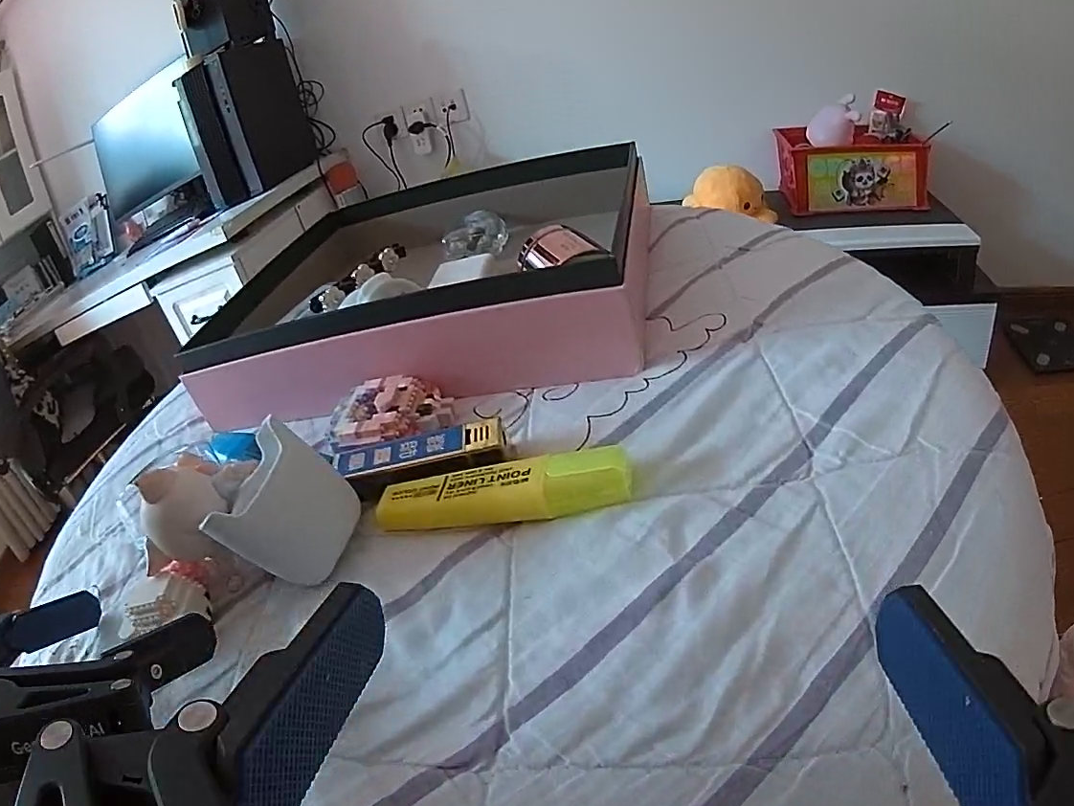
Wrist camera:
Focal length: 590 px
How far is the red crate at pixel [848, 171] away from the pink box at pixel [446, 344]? 115 centimeters
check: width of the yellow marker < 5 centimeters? yep
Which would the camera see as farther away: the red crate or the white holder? the red crate
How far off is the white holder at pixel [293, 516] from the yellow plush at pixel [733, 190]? 110 centimeters
